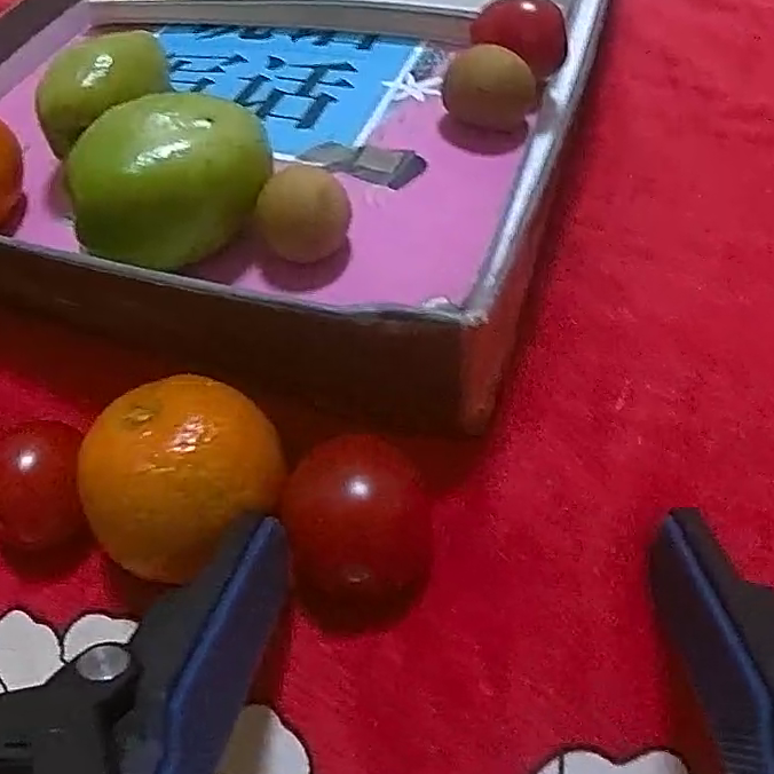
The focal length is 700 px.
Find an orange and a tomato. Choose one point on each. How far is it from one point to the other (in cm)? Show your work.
Orange: pixel (176, 474), depth: about 11.5 cm
Tomato: pixel (356, 527), depth: about 11.5 cm
Difference across the image: about 3.3 cm
Depth difference = 11.5 - 11.5 = 0.0 cm
Total distance = sqrt(difference across the image^2 + depth difference^2) = sqrt(3.3^2 + 0.0^2) = 3.3 cm
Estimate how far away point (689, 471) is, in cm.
13.4
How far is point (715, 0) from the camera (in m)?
0.26
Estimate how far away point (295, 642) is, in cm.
11.7
